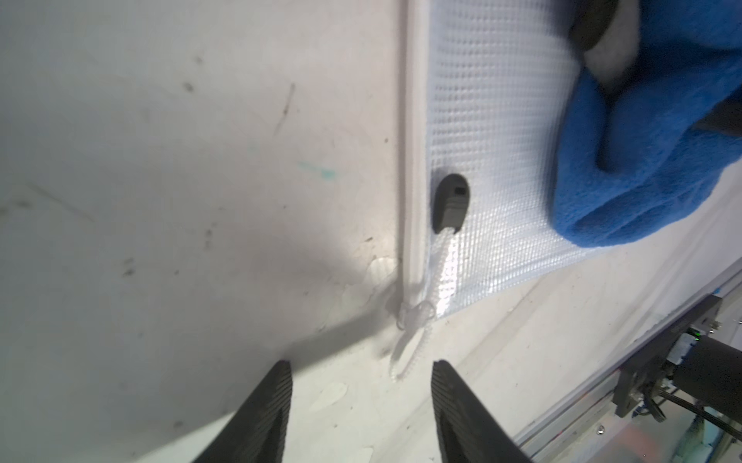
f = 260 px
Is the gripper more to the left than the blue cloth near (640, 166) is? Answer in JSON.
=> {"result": true}
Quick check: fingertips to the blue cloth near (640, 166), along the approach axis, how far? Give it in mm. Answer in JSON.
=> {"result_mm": 29}
